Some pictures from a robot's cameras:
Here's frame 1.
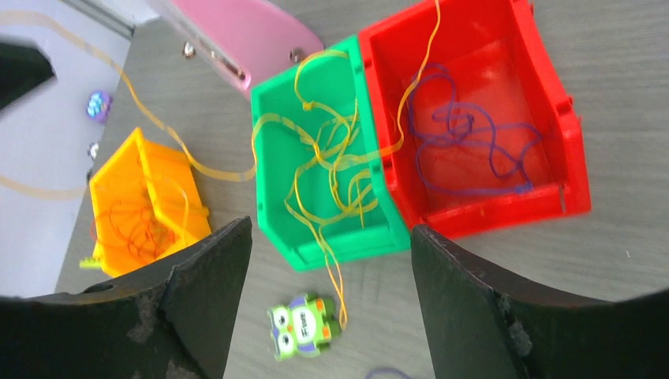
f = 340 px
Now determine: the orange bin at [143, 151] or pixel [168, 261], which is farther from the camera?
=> The orange bin at [143, 151]
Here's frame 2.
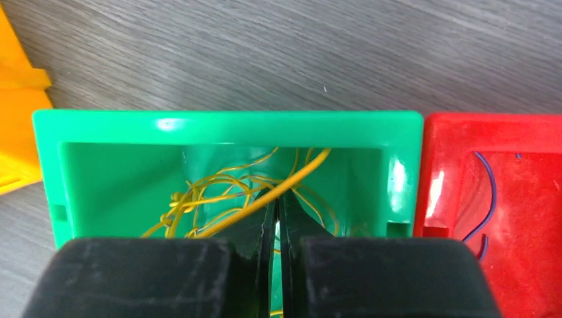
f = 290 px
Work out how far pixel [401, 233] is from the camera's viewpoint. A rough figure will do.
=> 9 centimeters
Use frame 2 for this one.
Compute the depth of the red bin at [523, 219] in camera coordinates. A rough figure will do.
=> 15 centimeters
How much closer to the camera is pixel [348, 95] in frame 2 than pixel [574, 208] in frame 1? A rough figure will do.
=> 7 centimeters
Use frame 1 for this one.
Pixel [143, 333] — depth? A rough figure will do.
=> 7 centimeters
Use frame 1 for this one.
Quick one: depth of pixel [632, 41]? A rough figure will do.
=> 25 centimeters
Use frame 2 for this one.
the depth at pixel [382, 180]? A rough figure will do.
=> 8 centimeters
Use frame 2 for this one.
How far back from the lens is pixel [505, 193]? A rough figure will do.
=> 15 centimeters
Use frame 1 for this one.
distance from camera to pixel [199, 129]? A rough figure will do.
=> 50 centimeters
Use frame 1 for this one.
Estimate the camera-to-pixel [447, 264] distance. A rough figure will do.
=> 10 centimeters
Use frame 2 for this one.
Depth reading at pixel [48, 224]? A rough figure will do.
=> 20 centimeters
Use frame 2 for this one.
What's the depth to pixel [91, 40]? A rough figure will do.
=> 17 centimeters
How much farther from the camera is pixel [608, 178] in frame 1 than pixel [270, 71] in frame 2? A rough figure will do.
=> 9 centimeters
